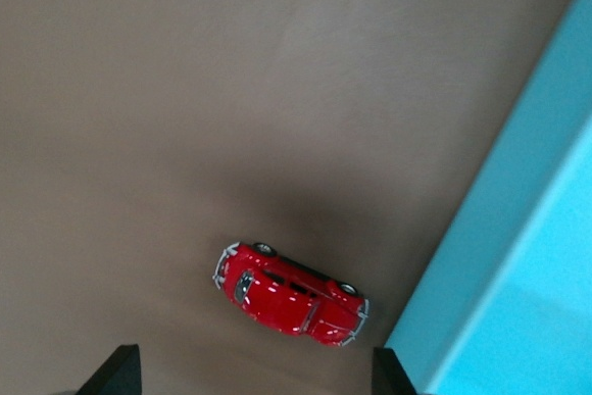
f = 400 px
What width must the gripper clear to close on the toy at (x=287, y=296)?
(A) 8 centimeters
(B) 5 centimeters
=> B
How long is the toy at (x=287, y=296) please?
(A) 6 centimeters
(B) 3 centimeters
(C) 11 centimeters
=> C
